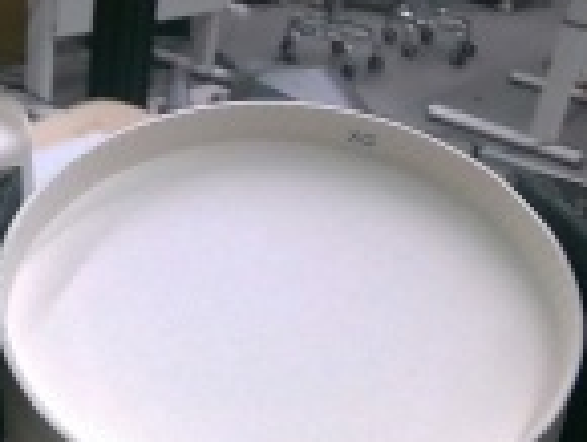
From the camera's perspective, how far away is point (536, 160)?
2709 mm

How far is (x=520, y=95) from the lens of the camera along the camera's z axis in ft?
11.205

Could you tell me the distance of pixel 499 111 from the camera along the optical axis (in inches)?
125.54

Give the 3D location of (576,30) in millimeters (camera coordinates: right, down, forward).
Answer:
(797, -543, 2621)

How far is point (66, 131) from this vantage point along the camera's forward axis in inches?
27.36

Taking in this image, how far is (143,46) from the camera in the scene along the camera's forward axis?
1487 millimetres

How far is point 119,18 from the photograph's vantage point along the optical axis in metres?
1.435

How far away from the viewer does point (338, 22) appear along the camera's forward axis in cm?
387.3

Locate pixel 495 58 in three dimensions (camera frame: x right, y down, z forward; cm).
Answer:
(84.8, -69.2, 388.8)

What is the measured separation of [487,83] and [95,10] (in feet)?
7.618

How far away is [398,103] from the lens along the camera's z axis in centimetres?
306.7

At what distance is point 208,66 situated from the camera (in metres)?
2.965

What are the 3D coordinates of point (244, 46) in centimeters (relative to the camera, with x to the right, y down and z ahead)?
(-19.6, -67.2, 340.1)
